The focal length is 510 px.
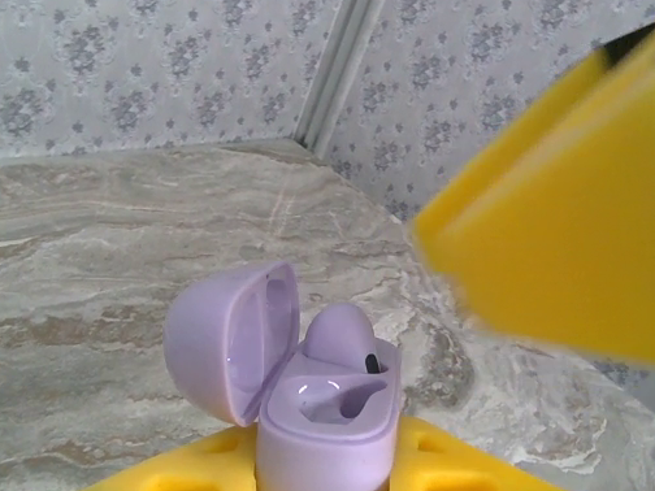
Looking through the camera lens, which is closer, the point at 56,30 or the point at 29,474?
the point at 29,474

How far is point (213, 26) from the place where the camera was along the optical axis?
1.932ft

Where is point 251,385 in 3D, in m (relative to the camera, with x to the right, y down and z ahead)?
(-0.012, 0.022, 0.078)

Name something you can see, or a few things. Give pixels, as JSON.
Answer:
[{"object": "pale-lilac charging case", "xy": [324, 418]}]

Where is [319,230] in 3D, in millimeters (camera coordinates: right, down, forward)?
(-10, -17, 576)

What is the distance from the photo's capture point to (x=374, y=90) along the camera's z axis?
0.754 m

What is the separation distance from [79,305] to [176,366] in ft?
1.089

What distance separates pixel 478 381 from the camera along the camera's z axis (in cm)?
46.2

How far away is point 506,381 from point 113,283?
1.176ft

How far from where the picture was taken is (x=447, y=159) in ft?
2.308

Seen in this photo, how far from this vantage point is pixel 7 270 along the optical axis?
364mm

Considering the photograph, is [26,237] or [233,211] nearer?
[26,237]

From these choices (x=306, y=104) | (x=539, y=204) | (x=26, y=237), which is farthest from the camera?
(x=306, y=104)

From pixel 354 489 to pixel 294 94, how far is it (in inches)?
29.25

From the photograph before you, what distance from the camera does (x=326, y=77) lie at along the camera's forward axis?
77.1cm

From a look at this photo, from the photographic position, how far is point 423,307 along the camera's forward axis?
52.7 cm

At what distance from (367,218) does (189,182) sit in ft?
0.728

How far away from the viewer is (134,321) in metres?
0.369
